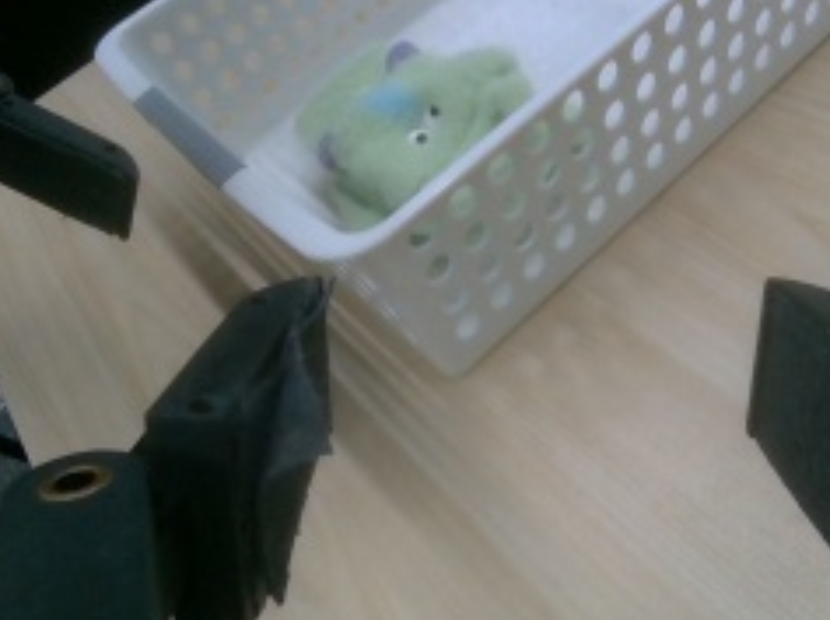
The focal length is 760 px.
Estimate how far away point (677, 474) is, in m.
0.218
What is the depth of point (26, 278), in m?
0.377
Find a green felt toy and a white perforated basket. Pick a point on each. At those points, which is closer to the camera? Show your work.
Green felt toy: pixel (415, 103), depth ≈ 28.4 cm
White perforated basket: pixel (656, 43), depth ≈ 23.0 cm
Depths: 23.0 < 28.4
Answer: white perforated basket
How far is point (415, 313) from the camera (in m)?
0.225
